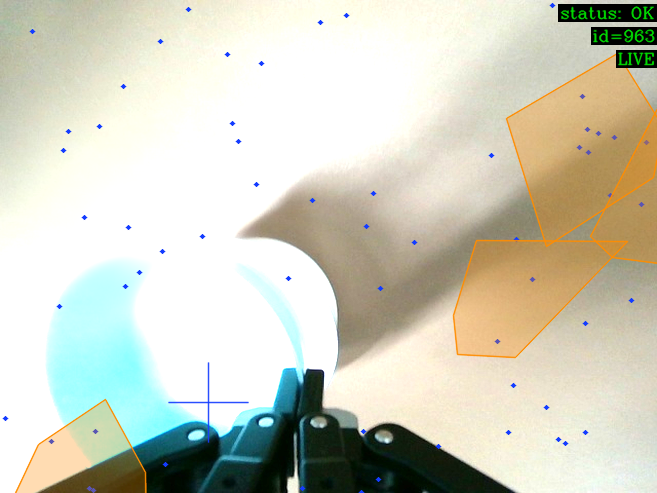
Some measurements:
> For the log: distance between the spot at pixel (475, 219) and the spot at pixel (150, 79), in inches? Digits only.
9.1
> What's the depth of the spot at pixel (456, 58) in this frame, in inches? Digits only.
8.4
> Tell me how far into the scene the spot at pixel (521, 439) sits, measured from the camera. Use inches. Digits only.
10.4
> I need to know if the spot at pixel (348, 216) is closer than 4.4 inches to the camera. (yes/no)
no
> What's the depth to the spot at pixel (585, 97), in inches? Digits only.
8.0
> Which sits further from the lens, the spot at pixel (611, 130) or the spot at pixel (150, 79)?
spot at pixel (150, 79)
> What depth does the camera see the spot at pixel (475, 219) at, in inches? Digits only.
9.2
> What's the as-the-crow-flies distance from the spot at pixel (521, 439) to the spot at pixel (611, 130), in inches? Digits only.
7.9
